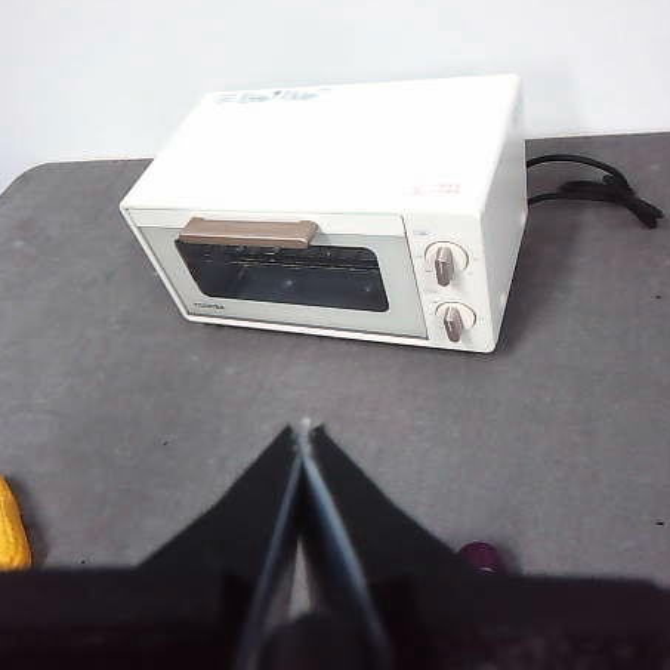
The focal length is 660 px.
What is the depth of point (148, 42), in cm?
95.0
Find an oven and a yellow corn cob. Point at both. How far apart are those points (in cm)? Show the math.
Oven: at (326, 167), depth: about 61.7 cm
Yellow corn cob: at (0, 522), depth: about 64.6 cm
Offset in the image plane: about 46.0 cm
Depth offset = 64.6 - 61.7 = 2.9 cm
Distance = sqrt(offset in the image plane^2 + depth offset^2) = sqrt(46.0^2 + 2.9^2) = 46.1 cm
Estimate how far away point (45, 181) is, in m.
1.170
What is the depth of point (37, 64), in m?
1.040
